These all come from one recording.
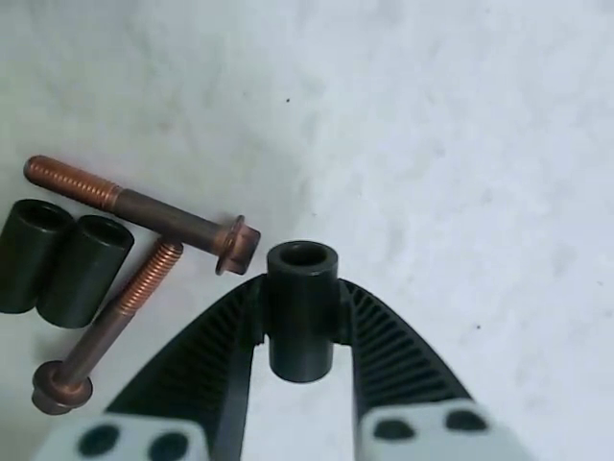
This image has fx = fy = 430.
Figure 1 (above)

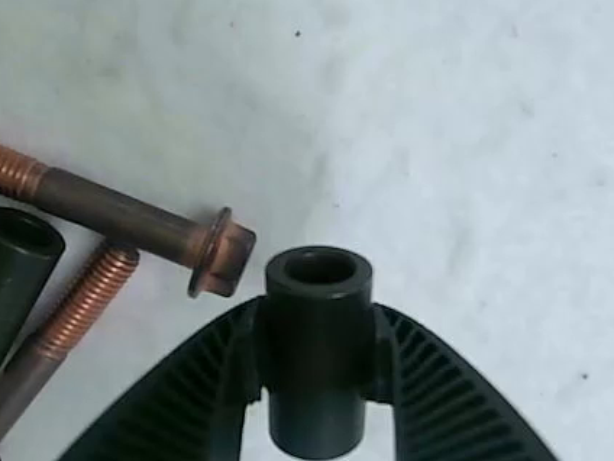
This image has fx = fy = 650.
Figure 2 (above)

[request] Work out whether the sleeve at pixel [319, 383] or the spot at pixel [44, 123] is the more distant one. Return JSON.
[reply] {"answer": "spot at pixel [44, 123]"}
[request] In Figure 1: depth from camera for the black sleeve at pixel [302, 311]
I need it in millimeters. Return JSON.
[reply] {"answer_mm": 115}
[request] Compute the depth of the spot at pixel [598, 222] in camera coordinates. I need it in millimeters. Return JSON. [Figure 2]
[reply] {"answer_mm": 147}
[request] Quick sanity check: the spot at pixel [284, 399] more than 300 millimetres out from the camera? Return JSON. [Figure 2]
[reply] {"answer": false}
